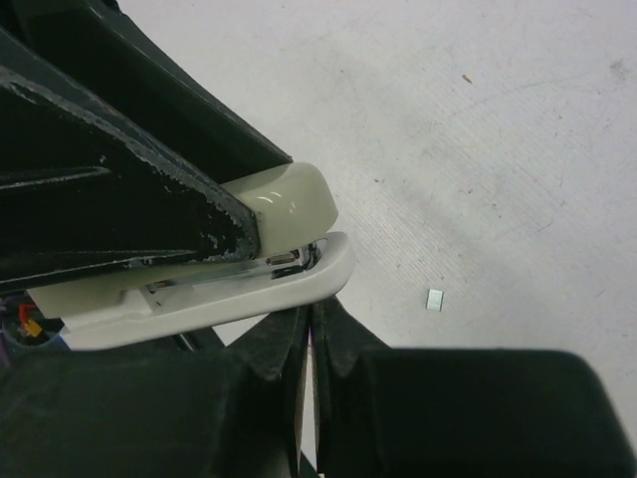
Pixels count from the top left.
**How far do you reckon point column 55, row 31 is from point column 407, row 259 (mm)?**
Approximately 300 mm.

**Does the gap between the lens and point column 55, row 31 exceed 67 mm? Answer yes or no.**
Yes.

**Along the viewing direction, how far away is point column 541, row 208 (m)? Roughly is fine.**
Close to 0.34 m.

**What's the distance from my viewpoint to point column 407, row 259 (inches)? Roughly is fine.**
About 14 in.

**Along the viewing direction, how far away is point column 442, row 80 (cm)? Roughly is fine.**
It's 38 cm away.

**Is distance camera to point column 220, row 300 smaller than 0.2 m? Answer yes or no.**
Yes.

